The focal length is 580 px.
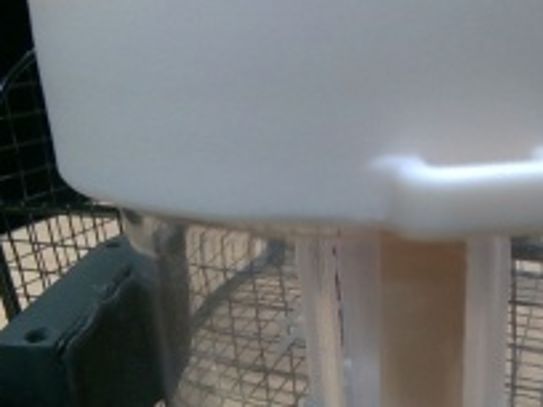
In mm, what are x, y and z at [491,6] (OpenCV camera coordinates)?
(16, -15, 41)

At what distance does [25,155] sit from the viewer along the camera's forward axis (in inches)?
53.34

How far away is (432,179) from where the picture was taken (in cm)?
4.4

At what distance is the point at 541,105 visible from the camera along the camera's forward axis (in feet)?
0.141

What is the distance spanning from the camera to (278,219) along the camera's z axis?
5.0 centimetres

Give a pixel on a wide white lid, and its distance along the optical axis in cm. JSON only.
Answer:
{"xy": [429, 75], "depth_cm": 4.3}

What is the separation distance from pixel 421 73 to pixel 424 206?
0.010 metres

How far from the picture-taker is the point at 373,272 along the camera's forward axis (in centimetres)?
4.9

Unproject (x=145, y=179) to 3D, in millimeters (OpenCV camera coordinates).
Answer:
(-11, -2, 56)

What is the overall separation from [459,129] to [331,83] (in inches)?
0.41

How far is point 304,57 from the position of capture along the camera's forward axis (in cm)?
4.5

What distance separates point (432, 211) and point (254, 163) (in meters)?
0.015

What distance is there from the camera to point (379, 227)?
0.047 meters

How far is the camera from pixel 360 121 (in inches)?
1.77
